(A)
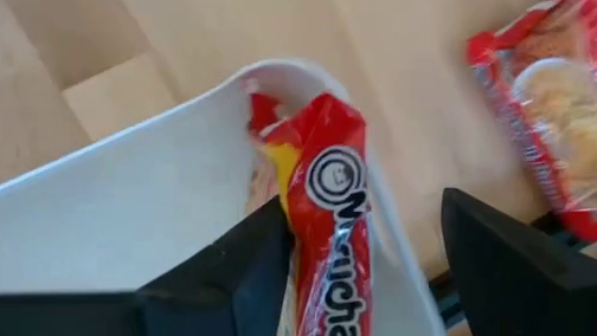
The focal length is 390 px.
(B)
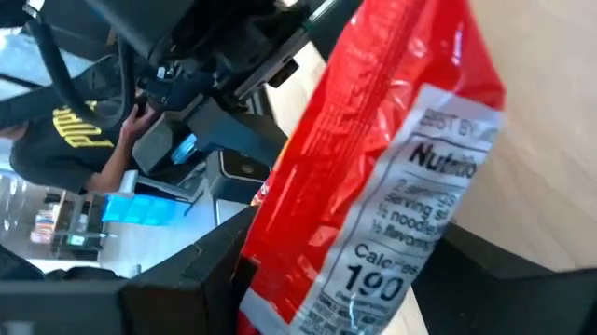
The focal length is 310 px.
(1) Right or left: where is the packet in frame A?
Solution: right
